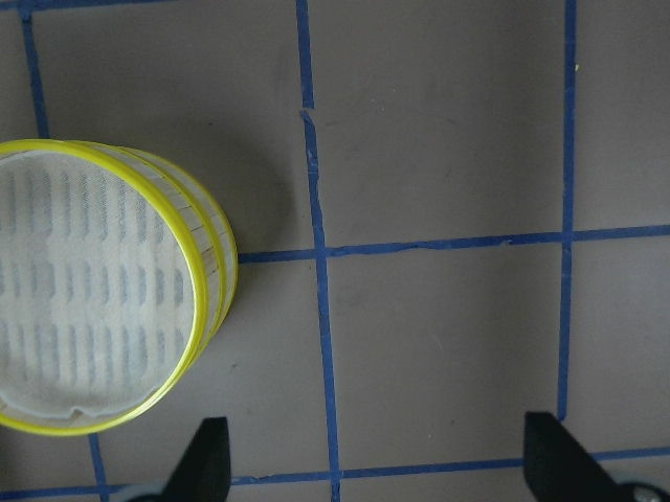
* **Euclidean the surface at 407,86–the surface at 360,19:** 71 mm.
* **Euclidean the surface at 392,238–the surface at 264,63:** 197 mm.
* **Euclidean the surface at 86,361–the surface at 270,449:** 209 mm.
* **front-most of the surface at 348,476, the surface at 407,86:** The surface at 407,86.
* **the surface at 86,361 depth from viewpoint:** 390 mm.
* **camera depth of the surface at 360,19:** 429 mm.
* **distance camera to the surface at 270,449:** 502 mm.
